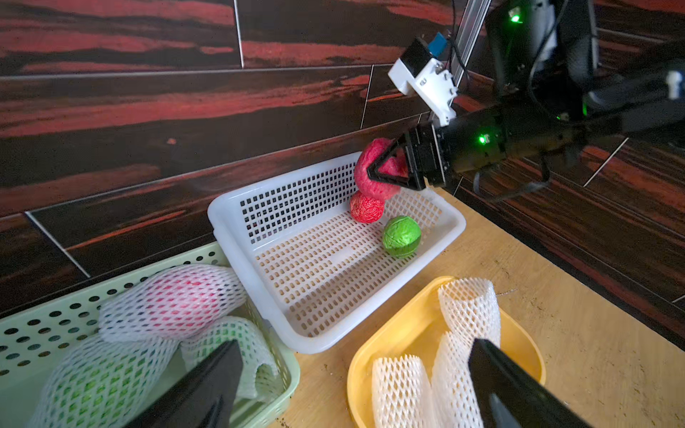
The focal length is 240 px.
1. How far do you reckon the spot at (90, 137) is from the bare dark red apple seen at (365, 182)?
278 millimeters
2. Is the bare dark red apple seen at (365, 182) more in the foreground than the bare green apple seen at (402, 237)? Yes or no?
yes
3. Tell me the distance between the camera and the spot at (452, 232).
383 millimeters
